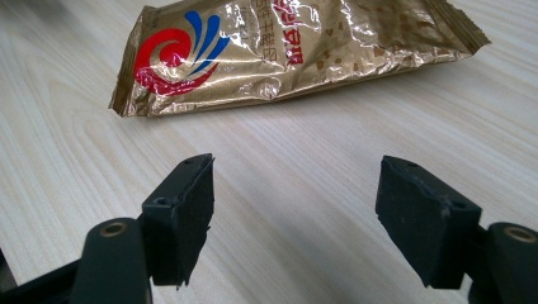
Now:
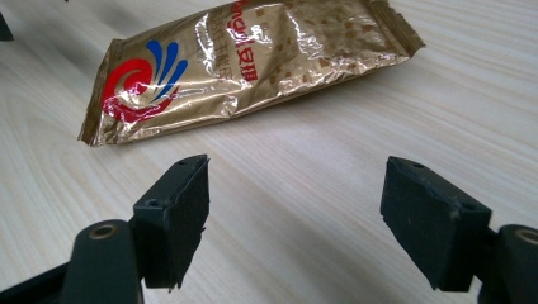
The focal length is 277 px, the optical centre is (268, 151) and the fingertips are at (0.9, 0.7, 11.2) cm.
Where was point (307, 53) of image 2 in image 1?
[360, 41]
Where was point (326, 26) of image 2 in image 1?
[381, 14]
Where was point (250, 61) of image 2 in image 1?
[297, 43]
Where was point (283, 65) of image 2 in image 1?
[333, 50]
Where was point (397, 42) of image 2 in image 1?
[457, 38]
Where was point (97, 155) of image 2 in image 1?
[123, 125]
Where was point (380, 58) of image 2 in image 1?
[438, 53]
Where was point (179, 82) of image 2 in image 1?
[219, 59]
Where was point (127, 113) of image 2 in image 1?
[161, 85]
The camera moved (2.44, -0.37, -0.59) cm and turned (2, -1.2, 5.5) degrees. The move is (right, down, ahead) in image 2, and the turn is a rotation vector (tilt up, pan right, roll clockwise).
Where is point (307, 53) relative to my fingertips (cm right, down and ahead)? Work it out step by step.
Same point in image 1: (360, 41)
Lens distortion: small
With the camera's turn undone = (360, 41) rotated by (-2, 1.2, -5.5) degrees = (355, 43)
Parallax in x = 355 - 307 = 48 px
Pixels from centre = 355 - 268 = 87 px
Depth = (focal length · move right - pixels from centre · move ahead) / parallax = (277 · 2.44 - 87 · (-0.59)) / 48 = (675.88 - (-51.33)) / 48 = 727.21 / 48 = 15.2 cm
Right of the camera = (x - centre x) · depth / focal length = (307 - 268) · 15.2 / 277 = 2.1 cm
Down from the camera = (y - centre y) · depth / focal length = (53 - 151) · 15.2 / 277 = -5.4 cm
From the fingertips = (right, down, depth) - fingertips = (2.1, -5.4, 15.2) - (0.9, 0.7, 11.2) = (1.2, -6.1, 4.0) cm
If I closed now, would that point be between the fingertips? no
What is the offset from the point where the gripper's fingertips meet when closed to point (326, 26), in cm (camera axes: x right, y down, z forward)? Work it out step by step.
Same point in image 1: (381, 14)
Lens distortion: small
With the camera's turn undone = (381, 14) rotated by (-2, 1.2, -5.5) degrees = (373, 14)
Parallax in x = 373 - 326 = 47 px
Pixels from centre = 373 - 268 = 105 px
Depth = (focal length · move right - pixels from centre · move ahead) / parallax = (277 · 2.44 - 105 · (-0.59)) / 47 = (675.88 - (-61.95)) / 47 = 737.83 / 47 = 15.7 cm
Right of the camera = (x - centre x) · depth / focal length = (326 - 268) · 15.7 / 277 = 3.3 cm
Down from the camera = (y - centre y) · depth / focal length = (26 - 151) · 15.7 / 277 = -7.1 cm
From the fingertips = (right, down, depth) - fingertips = (3.3, -7.1, 15.7) - (0.9, 0.7, 11.2) = (2.4, -7.8, 4.5) cm
If I closed now, would that point be between the fingertips? no
